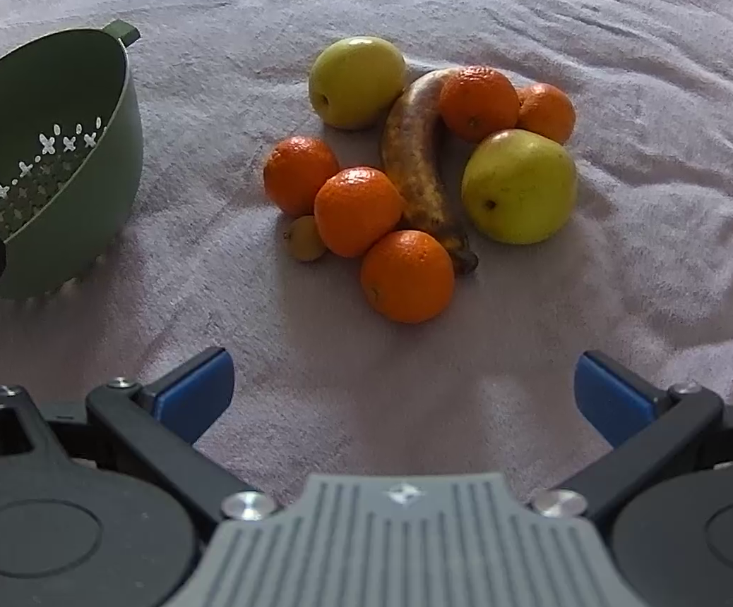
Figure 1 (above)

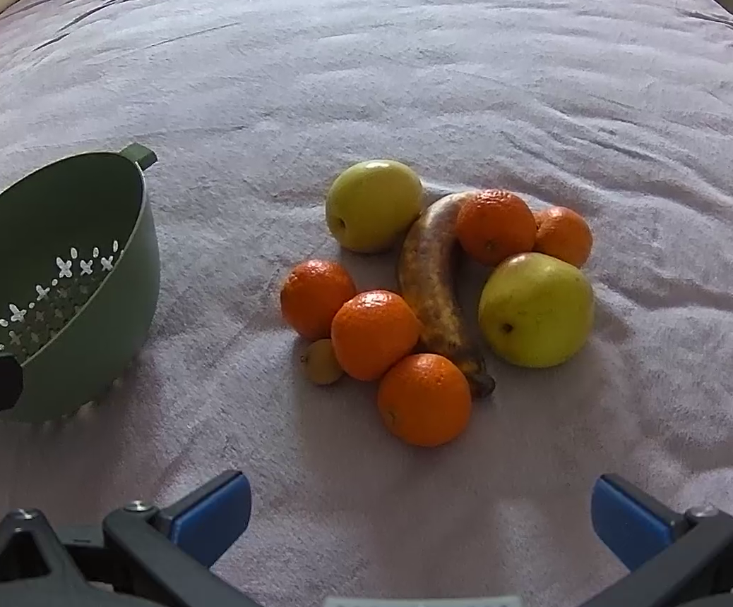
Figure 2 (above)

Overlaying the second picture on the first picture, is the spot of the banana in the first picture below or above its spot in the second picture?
Above
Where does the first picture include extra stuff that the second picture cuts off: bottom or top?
Bottom
